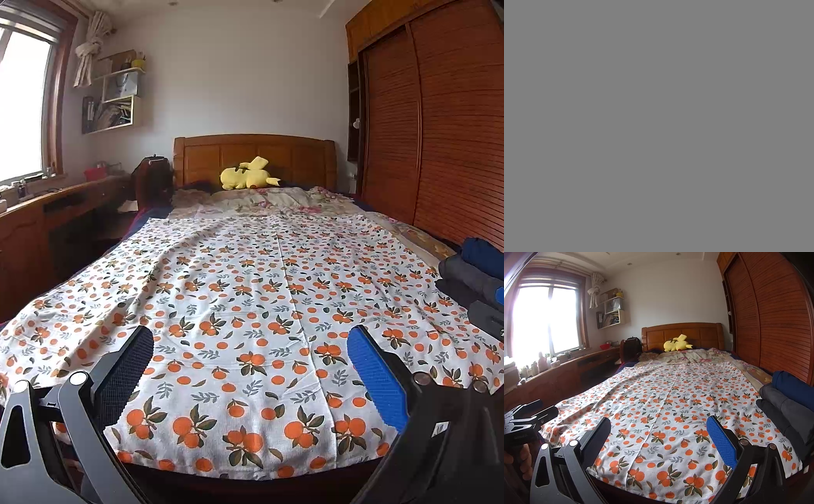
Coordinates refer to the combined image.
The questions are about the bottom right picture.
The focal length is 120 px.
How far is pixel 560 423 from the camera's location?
0.396 metres

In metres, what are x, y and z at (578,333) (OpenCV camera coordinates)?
(-1.497, -0.928, 1.676)

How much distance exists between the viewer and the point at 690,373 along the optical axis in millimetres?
974

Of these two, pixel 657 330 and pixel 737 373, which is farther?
pixel 657 330

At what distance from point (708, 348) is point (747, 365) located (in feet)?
3.293

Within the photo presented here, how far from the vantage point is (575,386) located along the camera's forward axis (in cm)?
118.9

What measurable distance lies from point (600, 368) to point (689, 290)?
2.117 m

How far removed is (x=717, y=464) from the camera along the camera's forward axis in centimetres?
22.2

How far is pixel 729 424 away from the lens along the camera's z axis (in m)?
0.355

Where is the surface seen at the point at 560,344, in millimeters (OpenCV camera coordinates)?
(-1611, -634, 1362)

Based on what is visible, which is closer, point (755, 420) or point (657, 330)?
point (755, 420)

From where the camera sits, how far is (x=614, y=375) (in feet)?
4.279

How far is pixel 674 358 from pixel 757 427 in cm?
144.9

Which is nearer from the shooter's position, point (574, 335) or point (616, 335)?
point (574, 335)

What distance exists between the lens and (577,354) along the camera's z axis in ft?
5.251

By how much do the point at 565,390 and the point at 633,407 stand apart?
3.461 ft

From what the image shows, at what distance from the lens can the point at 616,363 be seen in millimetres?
1870
